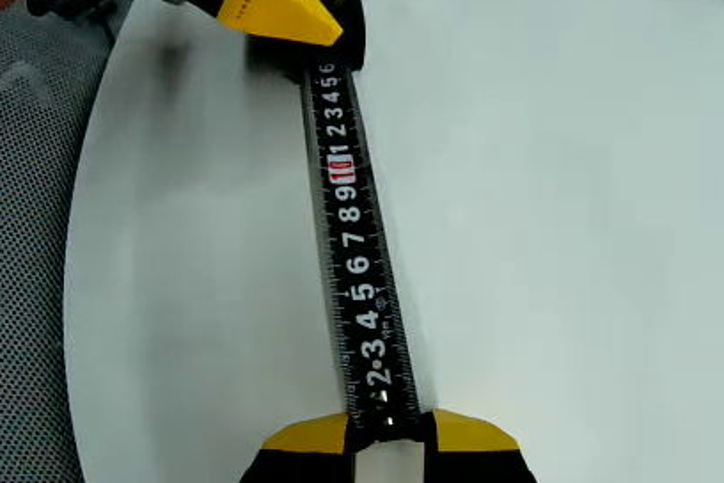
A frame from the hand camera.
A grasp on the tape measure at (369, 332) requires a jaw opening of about 2 centimeters.
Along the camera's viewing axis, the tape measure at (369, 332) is 12 centimeters out.
